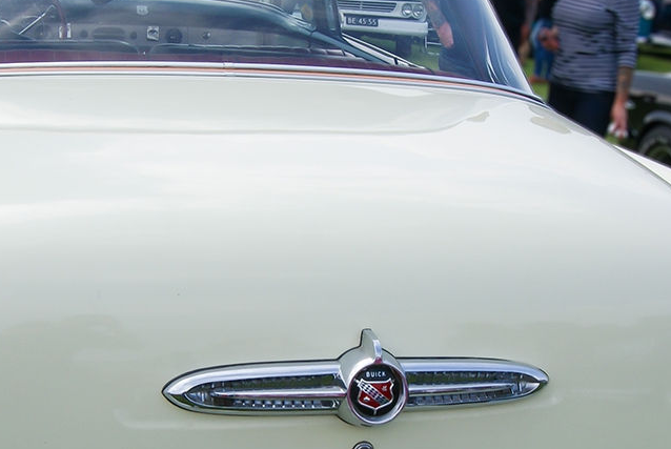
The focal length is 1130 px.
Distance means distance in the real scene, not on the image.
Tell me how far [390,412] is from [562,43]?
175 inches

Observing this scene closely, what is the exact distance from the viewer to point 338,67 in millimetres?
2841

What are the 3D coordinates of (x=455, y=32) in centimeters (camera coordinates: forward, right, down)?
(311, 32, -51)

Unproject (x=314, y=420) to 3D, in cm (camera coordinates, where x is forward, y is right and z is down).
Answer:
(173, -3, 30)

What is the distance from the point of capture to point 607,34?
573cm

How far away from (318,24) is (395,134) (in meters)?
0.83

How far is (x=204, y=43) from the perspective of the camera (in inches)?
111

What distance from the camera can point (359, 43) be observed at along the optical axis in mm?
3052

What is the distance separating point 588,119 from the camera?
232 inches

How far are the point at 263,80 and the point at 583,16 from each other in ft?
11.4

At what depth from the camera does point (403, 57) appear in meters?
3.03

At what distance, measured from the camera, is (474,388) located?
1.78 m

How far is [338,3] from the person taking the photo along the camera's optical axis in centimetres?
310

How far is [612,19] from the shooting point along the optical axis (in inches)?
225

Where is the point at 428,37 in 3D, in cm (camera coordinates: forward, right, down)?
(308, 25, -49)

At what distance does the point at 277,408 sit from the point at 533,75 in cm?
1197
